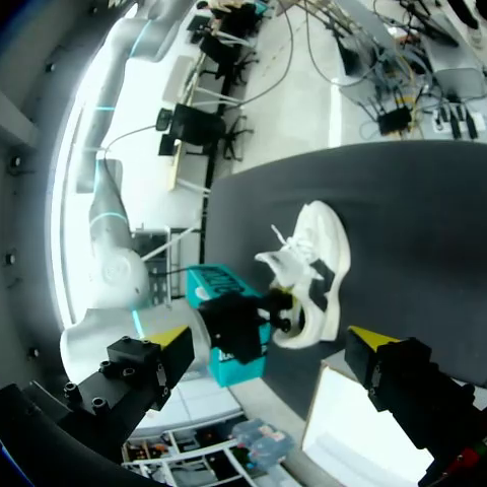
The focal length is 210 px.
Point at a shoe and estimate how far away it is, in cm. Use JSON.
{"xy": [311, 264], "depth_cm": 39.7}
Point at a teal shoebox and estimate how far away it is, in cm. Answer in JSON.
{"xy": [207, 281], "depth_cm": 68.7}
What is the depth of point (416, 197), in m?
0.274
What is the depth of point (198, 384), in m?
2.830
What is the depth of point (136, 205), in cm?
262.1
